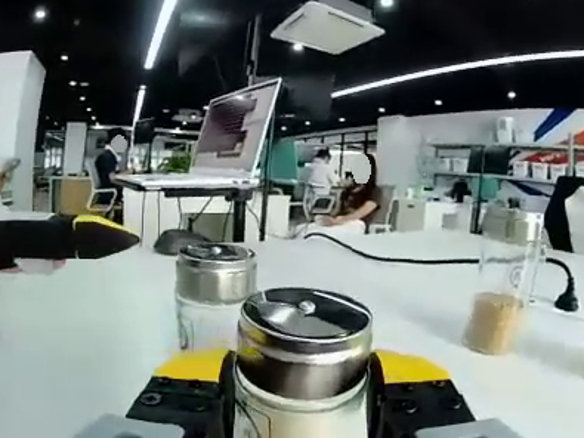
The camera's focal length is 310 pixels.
Q1. At what distance from the camera does the surface at 493,348 appear? (in metres)
A1. 0.20 m

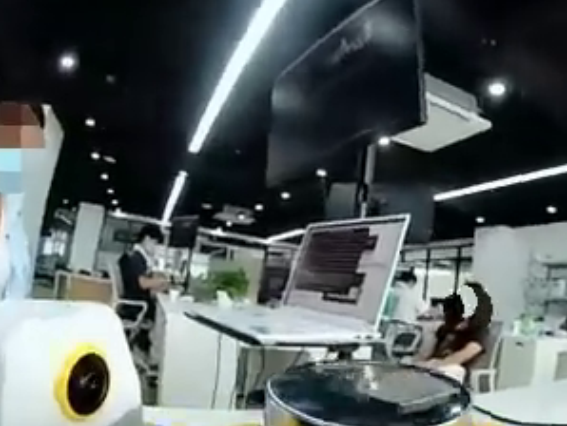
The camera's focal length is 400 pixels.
Q2. At what distance from the camera does the surface at 257,187 appear? (in metres)
A2. 6.10 m

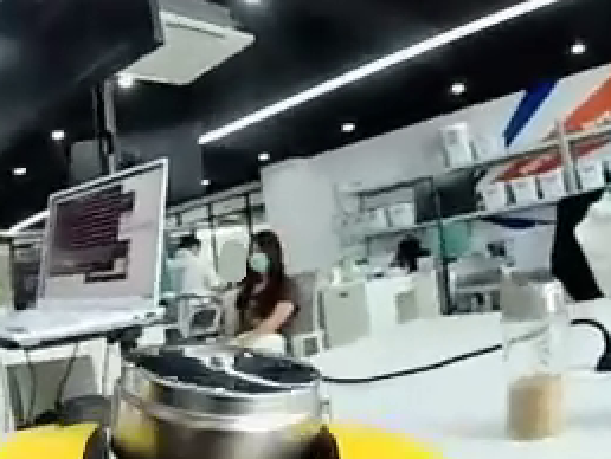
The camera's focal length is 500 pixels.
Q3. At what distance from the camera does the surface at 389,192 appear? (in metres)
A3. 5.67 m

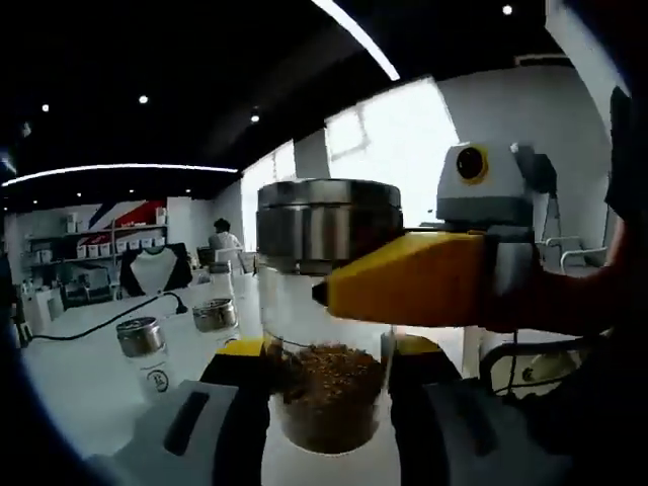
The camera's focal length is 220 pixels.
Q4. At what distance from the camera does the surface at 213,142 appear? (in metres)
A4. 3.04 m

